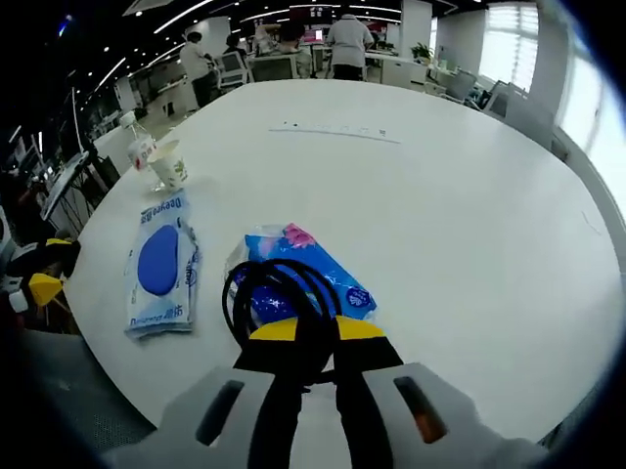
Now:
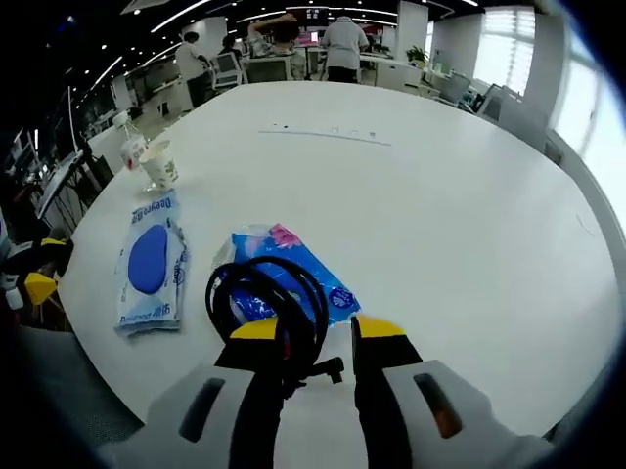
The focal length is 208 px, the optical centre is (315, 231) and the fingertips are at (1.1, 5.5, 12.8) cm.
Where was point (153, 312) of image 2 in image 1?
[164, 314]
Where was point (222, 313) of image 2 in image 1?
[240, 314]
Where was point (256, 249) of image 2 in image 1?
[270, 250]
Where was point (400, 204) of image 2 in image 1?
[411, 203]
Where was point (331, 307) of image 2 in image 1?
[346, 307]
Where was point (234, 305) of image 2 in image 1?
[251, 306]
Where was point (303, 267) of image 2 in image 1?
[316, 268]
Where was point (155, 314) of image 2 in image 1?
[166, 316]
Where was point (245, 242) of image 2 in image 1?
[259, 243]
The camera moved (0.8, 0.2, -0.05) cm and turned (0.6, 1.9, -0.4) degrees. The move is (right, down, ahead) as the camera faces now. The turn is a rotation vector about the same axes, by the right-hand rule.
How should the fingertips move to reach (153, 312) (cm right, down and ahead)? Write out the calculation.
Match in image 1: (164, 314)
Lens distortion: too large to triangulate
Estimated depth ≈ 16.6 cm
Right of the camera ≈ -18.3 cm
Down from the camera ≈ 9.2 cm
From the fingertips = (right, down, depth) − fingertips = (-18.3, 9.2, 16.6) − (1.1, 5.5, 12.8) = (-19.4, 3.7, 3.8) cm
Between the fingers? no
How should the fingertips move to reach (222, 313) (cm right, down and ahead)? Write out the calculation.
Match in image 1: (240, 314)
Lens distortion: too large to triangulate
Estimated depth ≈ 15.5 cm
Right of the camera ≈ -8.0 cm
Down from the camera ≈ 7.0 cm
From the fingertips = (right, down, depth) − fingertips = (-8.0, 7.0, 15.5) − (1.1, 5.5, 12.8) = (-9.1, 1.5, 2.7) cm
Between the fingers? no
